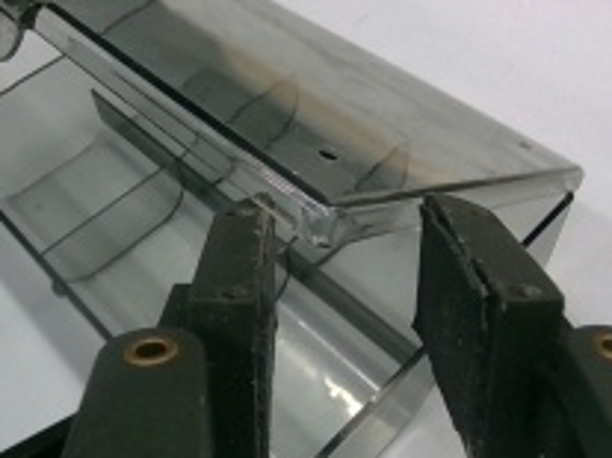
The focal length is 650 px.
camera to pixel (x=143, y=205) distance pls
approximately 23.6 cm
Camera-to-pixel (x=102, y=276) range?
approximately 23.5 cm
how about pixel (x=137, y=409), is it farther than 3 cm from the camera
yes
